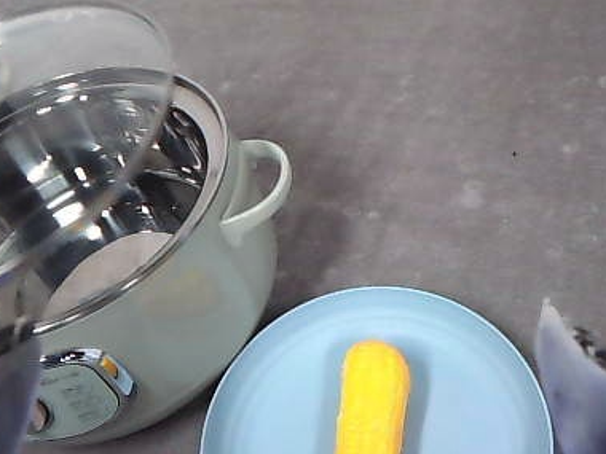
Where is the steamer @ [171, 282] left-right relative to the gripper fingers, and how far? [centimetres] Just the number. Positive means right.
-6.8
In which direction and by how much should the end effector translate sideways to align with the corn @ [365, 451]? [centimetres] Just the number. Use signs: + is right.
+3.9
i need the depth for the steamer @ [171, 282]
[centimetres] Just the number.
39.7
